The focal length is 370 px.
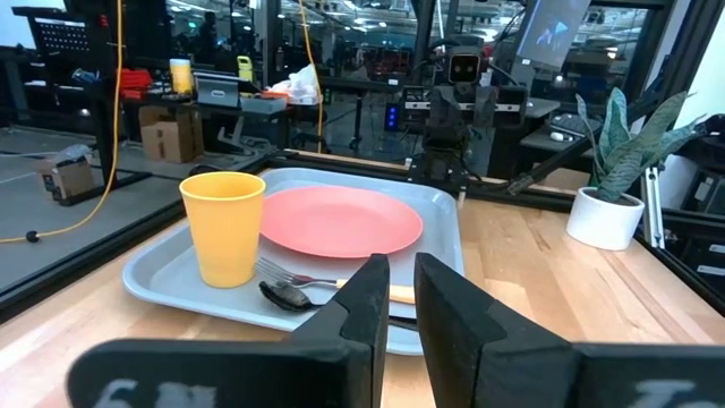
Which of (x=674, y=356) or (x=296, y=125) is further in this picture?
(x=296, y=125)

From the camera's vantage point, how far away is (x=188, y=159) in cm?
309.5

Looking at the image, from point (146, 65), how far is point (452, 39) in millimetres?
2600

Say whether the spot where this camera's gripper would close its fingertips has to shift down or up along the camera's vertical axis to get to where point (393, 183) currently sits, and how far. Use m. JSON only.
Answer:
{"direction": "up", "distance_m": 0.064}

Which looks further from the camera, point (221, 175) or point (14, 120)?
point (14, 120)

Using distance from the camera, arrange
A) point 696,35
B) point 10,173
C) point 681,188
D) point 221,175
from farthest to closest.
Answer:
point 681,188, point 10,173, point 696,35, point 221,175

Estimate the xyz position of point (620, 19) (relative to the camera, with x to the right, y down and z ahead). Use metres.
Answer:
(2.277, -1.674, 3.243)

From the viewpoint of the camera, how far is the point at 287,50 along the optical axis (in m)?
3.533

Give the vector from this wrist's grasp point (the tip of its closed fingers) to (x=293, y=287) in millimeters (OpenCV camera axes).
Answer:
(-85, 65, 274)

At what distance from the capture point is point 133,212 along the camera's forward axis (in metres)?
2.287

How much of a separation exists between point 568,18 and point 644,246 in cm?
83.5

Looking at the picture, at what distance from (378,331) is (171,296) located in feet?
1.088

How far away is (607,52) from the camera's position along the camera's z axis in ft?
10.875

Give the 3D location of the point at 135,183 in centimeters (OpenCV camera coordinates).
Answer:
(-172.0, -17.9, 271.8)

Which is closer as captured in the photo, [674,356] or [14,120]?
[674,356]

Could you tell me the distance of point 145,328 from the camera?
0.326 metres

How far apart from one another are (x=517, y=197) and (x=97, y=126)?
2554 millimetres

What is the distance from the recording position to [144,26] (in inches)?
115.96

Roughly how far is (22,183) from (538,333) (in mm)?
3515

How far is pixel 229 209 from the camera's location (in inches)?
13.48

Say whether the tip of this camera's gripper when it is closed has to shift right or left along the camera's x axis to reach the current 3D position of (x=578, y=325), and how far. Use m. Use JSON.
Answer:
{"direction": "right", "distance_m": 0.220}

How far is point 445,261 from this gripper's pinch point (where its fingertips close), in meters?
0.382

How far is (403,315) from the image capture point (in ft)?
1.237

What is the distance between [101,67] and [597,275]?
2.608 metres

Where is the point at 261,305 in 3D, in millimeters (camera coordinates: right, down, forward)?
(-106, 99, 370)

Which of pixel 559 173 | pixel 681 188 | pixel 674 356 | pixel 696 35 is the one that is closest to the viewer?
pixel 674 356

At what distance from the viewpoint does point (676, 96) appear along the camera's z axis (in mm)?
492
